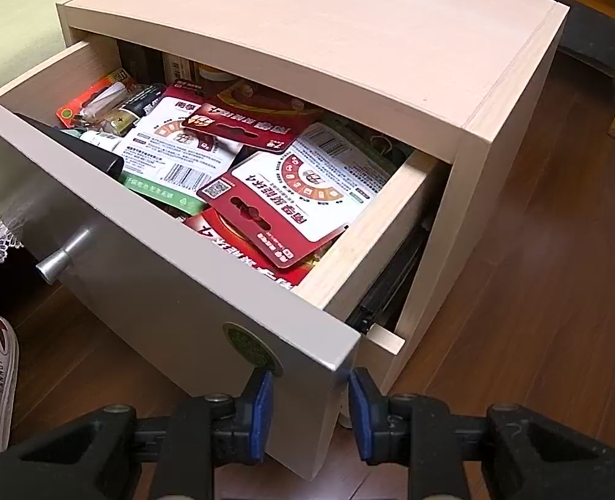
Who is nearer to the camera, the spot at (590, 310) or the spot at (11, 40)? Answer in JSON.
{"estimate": "spot at (11, 40)"}
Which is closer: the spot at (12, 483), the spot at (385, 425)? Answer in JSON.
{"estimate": "spot at (12, 483)"}
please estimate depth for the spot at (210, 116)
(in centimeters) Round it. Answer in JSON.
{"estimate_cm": 34}
